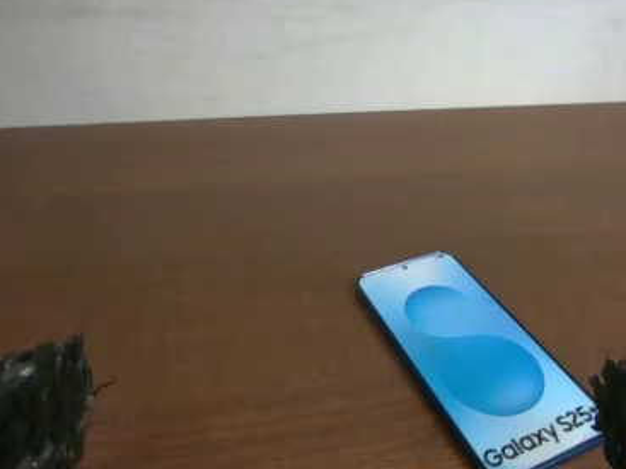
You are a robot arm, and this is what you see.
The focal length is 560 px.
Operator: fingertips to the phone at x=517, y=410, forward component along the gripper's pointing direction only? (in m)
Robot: About 0.133 m.
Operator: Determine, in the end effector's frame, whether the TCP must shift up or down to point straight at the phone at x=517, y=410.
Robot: Go down.
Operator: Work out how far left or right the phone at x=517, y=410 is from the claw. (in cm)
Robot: Approximately 8.4 cm to the right.
